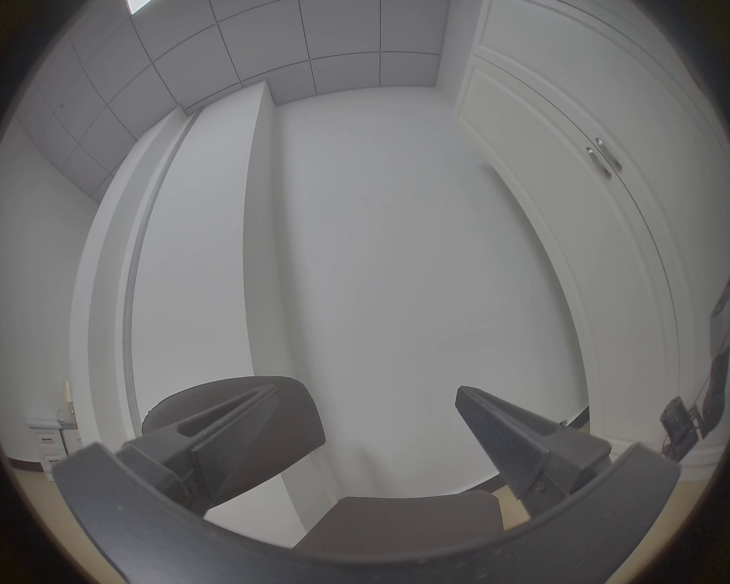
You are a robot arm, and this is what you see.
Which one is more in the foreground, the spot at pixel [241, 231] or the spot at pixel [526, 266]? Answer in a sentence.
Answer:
Between the spot at pixel [526, 266] and the spot at pixel [241, 231], the nearer to the camera turns out to be the spot at pixel [241, 231].
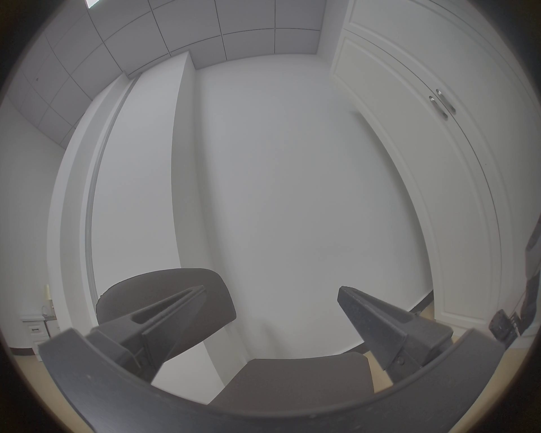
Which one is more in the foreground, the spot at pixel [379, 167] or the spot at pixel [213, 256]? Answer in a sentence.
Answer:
Between the spot at pixel [213, 256] and the spot at pixel [379, 167], the nearer to the camera turns out to be the spot at pixel [213, 256].
